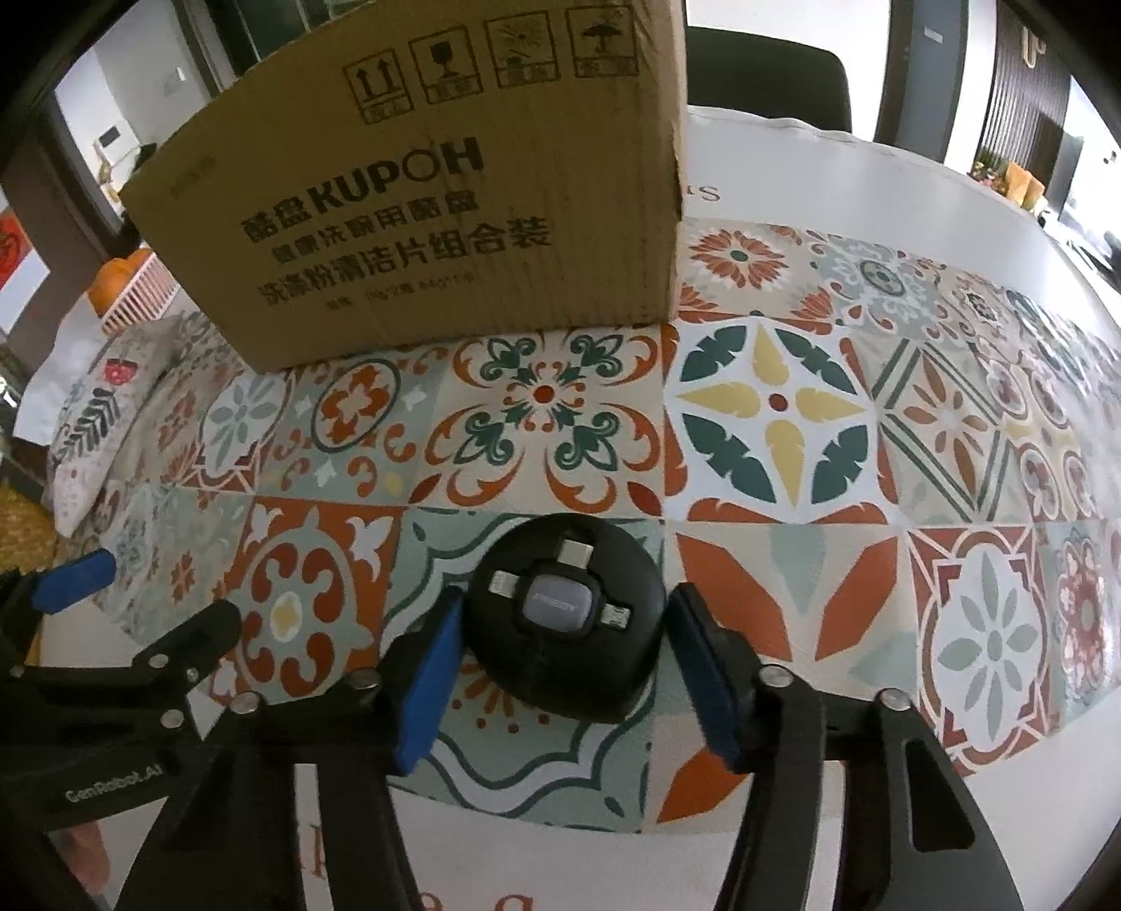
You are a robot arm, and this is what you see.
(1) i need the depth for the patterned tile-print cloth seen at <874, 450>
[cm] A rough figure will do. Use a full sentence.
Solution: The patterned tile-print cloth seen at <874, 450> lies at roughly 13 cm from the camera.
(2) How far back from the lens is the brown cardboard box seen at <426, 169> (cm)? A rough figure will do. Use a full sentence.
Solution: The brown cardboard box seen at <426, 169> lies at roughly 11 cm from the camera.
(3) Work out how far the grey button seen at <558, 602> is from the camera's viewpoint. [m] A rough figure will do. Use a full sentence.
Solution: Measured from the camera, the grey button seen at <558, 602> is 0.10 m away.
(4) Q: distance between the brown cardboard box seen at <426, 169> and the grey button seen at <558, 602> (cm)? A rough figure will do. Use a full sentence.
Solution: The distance separating the brown cardboard box seen at <426, 169> and the grey button seen at <558, 602> is roughly 14 cm.
